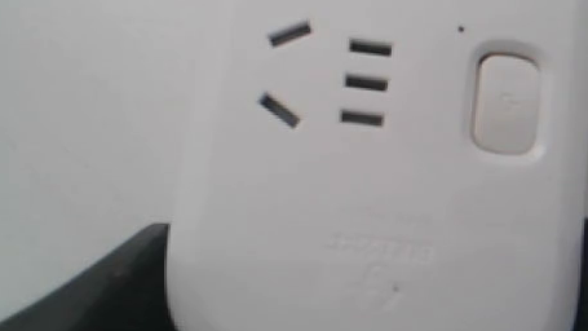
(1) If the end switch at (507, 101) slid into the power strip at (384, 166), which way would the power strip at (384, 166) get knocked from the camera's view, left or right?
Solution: left
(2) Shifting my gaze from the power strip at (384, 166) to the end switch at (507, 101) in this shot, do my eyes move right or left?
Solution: right
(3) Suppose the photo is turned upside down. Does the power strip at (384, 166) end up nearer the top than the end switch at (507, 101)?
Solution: yes
